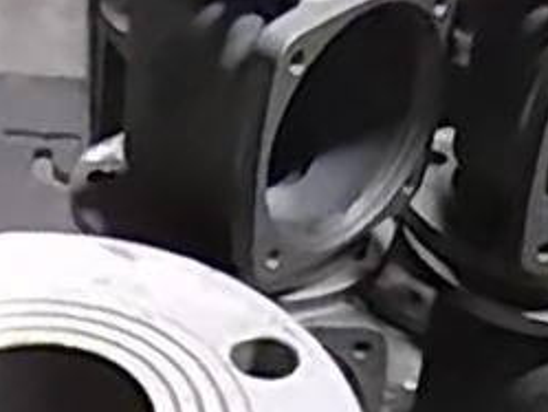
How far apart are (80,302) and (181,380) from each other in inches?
1.90

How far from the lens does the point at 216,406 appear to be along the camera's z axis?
0.38m

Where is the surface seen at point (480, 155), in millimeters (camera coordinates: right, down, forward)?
(121, -30, 792)

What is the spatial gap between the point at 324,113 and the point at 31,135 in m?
0.48

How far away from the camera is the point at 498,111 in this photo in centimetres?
75.6

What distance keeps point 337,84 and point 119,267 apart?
39.0 cm

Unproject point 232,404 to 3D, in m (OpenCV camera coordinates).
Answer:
(-0.012, 0.056, 0.383)

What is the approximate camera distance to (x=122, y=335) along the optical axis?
40.0 centimetres

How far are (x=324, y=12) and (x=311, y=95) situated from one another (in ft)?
0.55

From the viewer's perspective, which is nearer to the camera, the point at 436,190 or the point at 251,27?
the point at 251,27

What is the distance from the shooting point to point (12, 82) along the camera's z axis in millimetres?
1333

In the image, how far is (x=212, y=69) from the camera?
758 millimetres

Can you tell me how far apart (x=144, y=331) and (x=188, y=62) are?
0.39 meters

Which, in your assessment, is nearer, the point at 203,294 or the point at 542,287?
the point at 203,294

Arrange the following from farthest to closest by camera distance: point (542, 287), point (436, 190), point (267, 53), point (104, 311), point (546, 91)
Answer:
point (436, 190), point (542, 287), point (546, 91), point (267, 53), point (104, 311)

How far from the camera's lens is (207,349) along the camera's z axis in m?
0.40

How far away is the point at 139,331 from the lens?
1.328 feet

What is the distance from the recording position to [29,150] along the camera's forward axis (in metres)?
1.21

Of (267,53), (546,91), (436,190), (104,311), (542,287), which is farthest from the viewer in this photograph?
(436,190)

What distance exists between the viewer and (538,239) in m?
0.73

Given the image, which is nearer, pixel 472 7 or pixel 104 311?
pixel 104 311

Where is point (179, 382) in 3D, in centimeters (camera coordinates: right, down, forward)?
(-2.7, 5.0, 38.7)

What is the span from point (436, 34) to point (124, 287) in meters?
0.37
